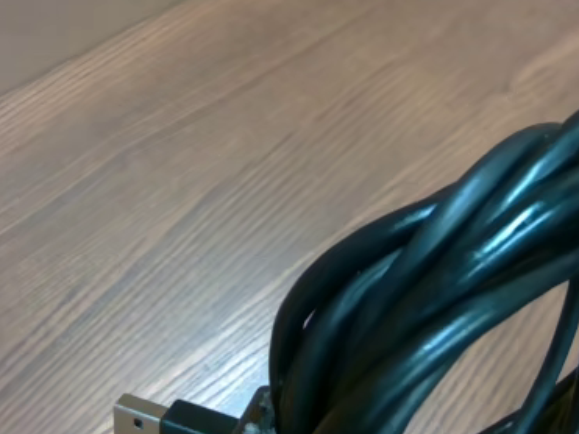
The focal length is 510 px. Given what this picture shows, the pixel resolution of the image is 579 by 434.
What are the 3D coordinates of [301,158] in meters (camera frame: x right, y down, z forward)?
(0.014, -0.063, 0.551)

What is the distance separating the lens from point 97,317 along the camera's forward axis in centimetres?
46.0

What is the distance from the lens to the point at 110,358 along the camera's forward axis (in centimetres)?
44.1

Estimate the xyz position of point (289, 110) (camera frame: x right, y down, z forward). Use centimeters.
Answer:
(0.1, -12.1, 58.5)

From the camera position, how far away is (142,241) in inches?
19.64

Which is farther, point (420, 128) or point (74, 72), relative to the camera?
point (74, 72)

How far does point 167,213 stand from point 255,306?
0.440ft

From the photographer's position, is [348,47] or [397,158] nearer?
[397,158]

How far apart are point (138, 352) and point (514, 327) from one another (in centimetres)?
34.0

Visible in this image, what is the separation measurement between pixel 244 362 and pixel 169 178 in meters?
0.210

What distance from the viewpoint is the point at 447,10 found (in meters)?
0.679

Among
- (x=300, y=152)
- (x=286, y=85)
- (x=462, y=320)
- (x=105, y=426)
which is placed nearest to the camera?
(x=462, y=320)

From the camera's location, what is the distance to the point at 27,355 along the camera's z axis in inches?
17.42

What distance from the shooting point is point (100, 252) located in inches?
19.40

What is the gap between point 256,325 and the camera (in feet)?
1.496

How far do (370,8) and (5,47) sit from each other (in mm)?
437

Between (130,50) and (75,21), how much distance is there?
6.5 cm

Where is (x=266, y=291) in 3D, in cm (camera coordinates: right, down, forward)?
(-2.1, 6.9, 47.2)

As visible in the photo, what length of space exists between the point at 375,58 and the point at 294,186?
0.217 m

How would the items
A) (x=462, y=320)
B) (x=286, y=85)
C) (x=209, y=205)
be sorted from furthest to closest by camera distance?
(x=286, y=85)
(x=209, y=205)
(x=462, y=320)

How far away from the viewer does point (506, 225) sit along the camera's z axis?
0.237ft

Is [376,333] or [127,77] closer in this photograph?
[376,333]

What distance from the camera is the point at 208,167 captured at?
543 mm
